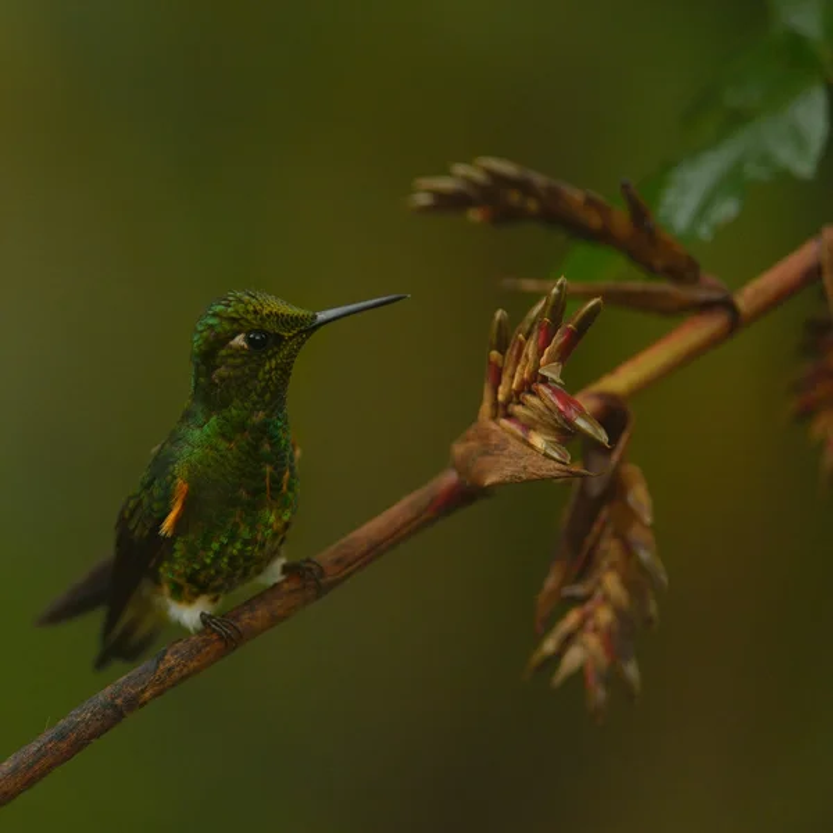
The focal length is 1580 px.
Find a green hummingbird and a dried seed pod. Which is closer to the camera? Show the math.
Green hummingbird: pixel (210, 483), depth ≈ 31.5 cm
Dried seed pod: pixel (601, 572), depth ≈ 26.9 cm
Compare the depths: 26.9 < 31.5
Answer: dried seed pod
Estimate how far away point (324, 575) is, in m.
0.264
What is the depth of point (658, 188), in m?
0.315
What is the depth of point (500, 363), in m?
0.248
